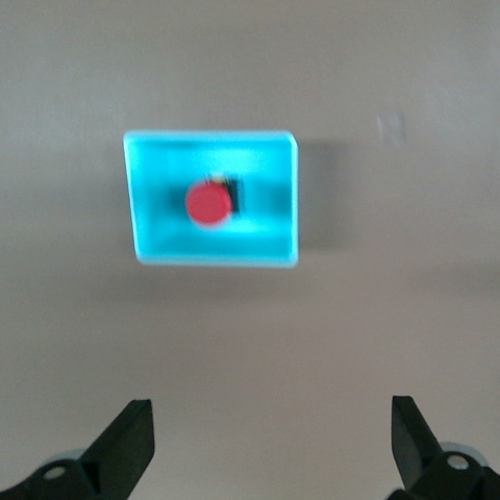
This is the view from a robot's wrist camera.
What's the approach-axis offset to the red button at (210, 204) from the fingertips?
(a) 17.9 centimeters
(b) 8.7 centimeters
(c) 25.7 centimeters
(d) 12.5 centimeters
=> a
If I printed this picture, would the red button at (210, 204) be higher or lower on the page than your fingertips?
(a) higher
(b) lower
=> a
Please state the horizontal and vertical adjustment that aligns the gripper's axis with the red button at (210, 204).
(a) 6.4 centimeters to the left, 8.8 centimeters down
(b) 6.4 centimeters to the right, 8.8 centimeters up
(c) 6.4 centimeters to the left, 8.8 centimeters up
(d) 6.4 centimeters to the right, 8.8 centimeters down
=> c
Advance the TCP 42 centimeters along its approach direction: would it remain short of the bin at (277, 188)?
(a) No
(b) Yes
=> a
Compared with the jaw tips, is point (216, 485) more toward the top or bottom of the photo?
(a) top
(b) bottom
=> b
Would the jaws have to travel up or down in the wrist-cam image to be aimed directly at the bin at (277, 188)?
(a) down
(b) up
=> b
